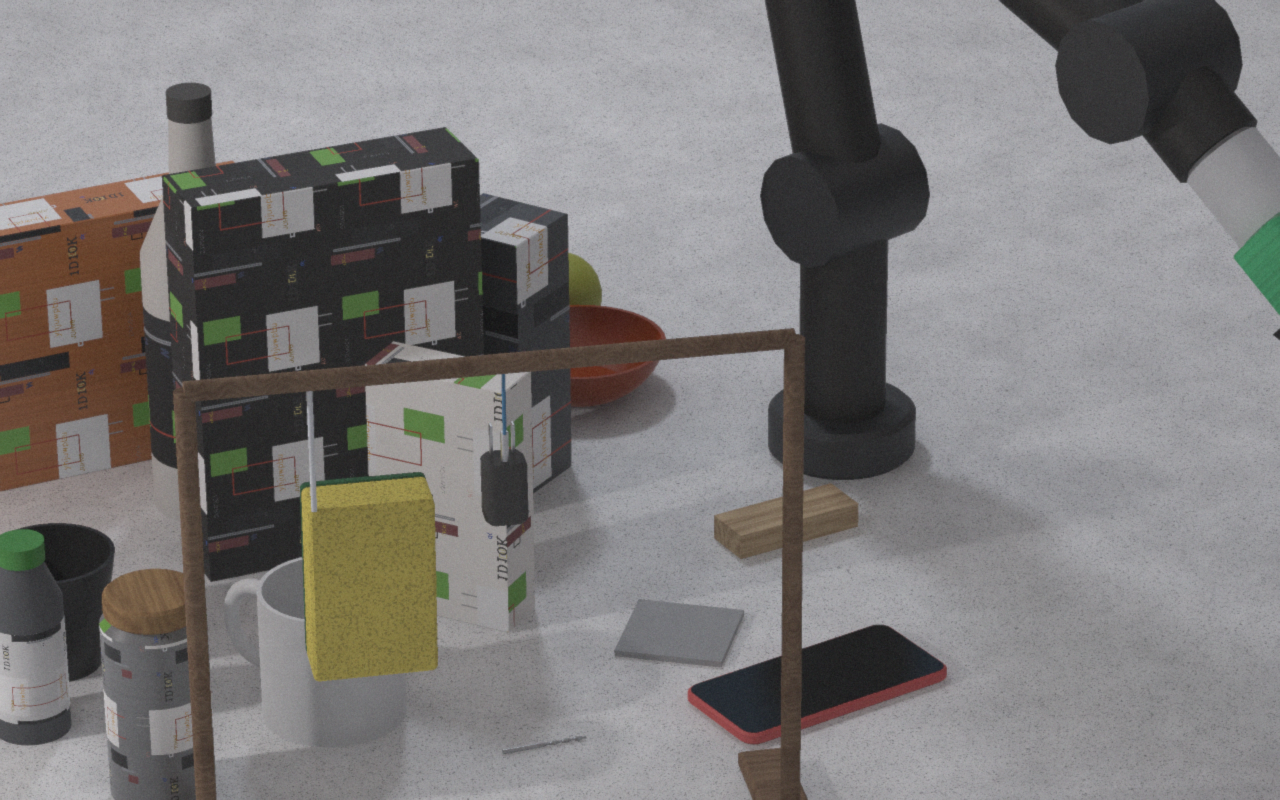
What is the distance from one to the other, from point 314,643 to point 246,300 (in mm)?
393

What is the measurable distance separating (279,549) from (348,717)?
241 millimetres

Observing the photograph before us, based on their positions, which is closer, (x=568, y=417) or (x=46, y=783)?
(x=46, y=783)

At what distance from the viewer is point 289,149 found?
3.736m

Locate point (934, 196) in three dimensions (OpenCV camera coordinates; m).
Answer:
(0.231, -0.159, 3.644)

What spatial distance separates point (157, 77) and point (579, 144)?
383 mm

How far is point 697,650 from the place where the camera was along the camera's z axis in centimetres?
298.3

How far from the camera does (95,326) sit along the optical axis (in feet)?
10.430

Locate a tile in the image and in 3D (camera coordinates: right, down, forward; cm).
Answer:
[679, 633], at (2.5, 15.1, 300.3)

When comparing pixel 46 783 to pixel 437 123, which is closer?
pixel 46 783

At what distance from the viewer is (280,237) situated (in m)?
2.994

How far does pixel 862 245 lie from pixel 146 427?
0.515 metres

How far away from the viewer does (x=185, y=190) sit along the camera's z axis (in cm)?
298.5

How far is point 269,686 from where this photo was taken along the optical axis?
2.889 metres

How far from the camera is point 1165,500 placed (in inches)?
125.04

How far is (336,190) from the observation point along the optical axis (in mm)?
2997

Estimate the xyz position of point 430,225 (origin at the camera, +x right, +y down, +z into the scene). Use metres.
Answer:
(-0.137, -0.114, 3.035)

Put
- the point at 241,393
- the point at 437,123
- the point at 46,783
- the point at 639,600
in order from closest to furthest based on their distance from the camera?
1. the point at 241,393
2. the point at 46,783
3. the point at 639,600
4. the point at 437,123

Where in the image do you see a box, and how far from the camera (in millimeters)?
(310, 302), 3023 millimeters
